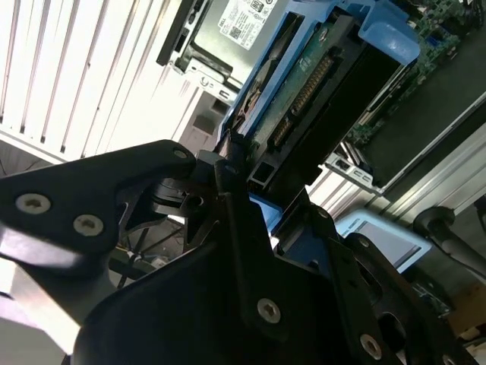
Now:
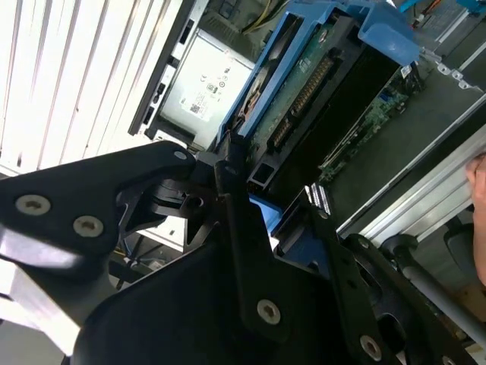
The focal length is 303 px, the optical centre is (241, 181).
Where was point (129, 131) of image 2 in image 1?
[158, 61]
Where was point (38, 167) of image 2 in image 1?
[43, 136]
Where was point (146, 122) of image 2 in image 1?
[178, 50]
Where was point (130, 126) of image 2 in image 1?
[158, 55]
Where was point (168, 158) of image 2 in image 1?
on the gripper
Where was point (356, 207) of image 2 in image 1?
[409, 158]
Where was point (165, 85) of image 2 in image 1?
[203, 0]
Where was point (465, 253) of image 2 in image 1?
out of view
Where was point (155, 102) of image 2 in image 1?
[190, 22]
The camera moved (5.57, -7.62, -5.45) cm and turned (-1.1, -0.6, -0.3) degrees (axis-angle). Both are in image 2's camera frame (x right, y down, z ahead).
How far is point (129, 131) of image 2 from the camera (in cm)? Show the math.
Same point in image 1: (158, 61)
Lens distortion: small
With the camera's turn undone = (158, 61) rotated by (1.1, 0.6, 0.3) degrees = (161, 54)
Parallax in y = 54 - 131 = -77 px
Pixels from centre = 54 - 181 = -127 px
Depth = (focal length * move down - pixels from centre * move ahead) / parallax = (303 * (-7.62) - (-127) * (-5.45)) / (-77) = (-2308.86 - 692.15) / (-77) = -3001.01 / (-77) = 39.0 cm
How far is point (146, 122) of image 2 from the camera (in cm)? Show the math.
Same point in image 1: (178, 50)
Lens distortion: small
With the camera's turn undone = (178, 50) rotated by (1.1, 0.6, 0.3) degrees = (181, 43)
Parallax in y = 43 - 122 = -79 px
Pixels from centre = 43 - 181 = -138 px
Depth = (focal length * move down - pixels from centre * move ahead) / parallax = (303 * (-7.62) - (-138) * (-5.45)) / (-79) = (-2308.86 - 752.1) / (-79) = -3060.96 / (-79) = 38.7 cm
